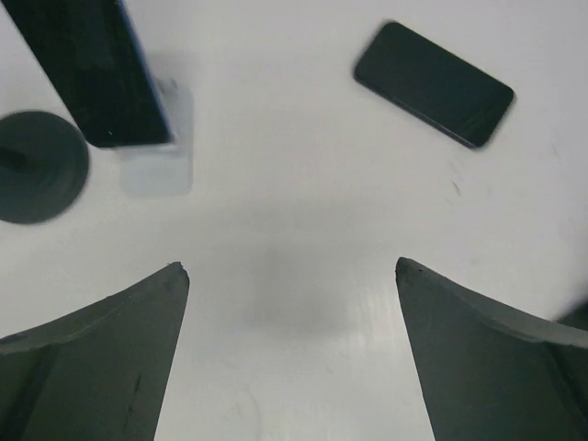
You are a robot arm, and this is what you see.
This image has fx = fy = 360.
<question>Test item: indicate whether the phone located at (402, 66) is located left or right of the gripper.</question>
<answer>Right.</answer>
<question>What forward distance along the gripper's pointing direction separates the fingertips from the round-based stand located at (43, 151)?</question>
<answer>18.4 cm.</answer>
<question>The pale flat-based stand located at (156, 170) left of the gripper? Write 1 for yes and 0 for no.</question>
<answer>1</answer>
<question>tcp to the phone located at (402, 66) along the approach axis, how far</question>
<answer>25.7 cm.</answer>
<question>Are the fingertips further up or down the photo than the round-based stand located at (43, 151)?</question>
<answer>Down.</answer>
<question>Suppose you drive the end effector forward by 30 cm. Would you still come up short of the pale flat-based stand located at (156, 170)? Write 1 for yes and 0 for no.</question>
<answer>0</answer>
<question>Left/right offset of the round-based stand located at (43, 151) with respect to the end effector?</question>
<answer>Left: 23.5 cm.</answer>
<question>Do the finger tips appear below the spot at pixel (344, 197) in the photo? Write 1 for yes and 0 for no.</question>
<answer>1.</answer>
